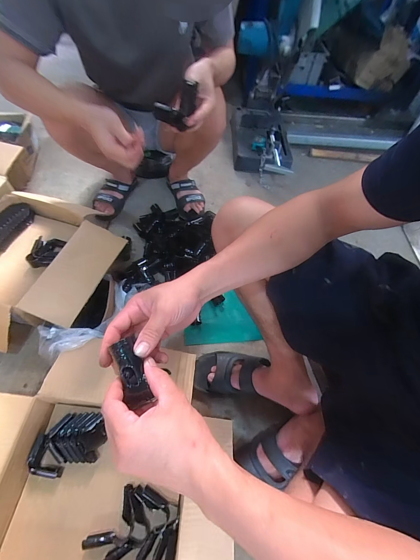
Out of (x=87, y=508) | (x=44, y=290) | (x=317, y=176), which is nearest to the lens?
(x=87, y=508)

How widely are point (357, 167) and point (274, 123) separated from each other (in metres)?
0.459

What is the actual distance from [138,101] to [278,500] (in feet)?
3.210

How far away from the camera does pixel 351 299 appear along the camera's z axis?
1.491ft

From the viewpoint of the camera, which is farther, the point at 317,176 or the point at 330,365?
the point at 317,176

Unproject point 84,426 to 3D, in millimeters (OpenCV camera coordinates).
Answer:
(-266, 306, 554)

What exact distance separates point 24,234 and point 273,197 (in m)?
0.927

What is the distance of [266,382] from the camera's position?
1.971ft

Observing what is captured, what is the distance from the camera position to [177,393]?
11.50 inches

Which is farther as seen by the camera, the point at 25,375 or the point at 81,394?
the point at 25,375

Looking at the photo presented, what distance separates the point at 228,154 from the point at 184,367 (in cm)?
97.2

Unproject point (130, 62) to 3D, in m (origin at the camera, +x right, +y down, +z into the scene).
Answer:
(-0.229, -0.627, 0.714)

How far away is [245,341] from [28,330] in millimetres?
604

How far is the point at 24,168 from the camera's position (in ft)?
3.505

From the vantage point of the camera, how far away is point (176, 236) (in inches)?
32.03

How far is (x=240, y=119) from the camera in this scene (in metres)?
1.221

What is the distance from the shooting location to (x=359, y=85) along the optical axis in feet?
4.811

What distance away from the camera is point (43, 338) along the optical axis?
2.001ft

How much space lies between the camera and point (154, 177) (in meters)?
1.095

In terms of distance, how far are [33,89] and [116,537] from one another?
2.885 feet

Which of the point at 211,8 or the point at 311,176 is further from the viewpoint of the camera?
the point at 311,176

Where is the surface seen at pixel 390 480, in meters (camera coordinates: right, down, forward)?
(0.215, 0.238, 0.328)

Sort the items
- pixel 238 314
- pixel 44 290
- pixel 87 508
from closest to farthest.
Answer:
pixel 87 508 < pixel 44 290 < pixel 238 314
